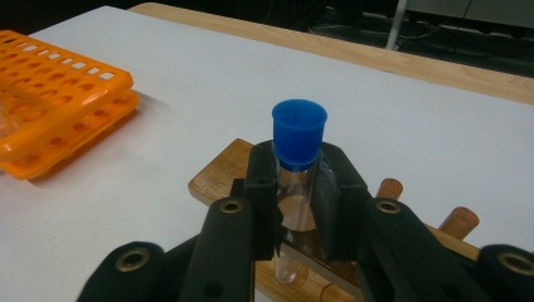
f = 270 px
Measure the blue cap for me, longest side. Answer in cm. Return JSON.
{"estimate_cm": 2}
would the blue cap be more than 2.7 cm across
Return JSON.
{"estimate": false}
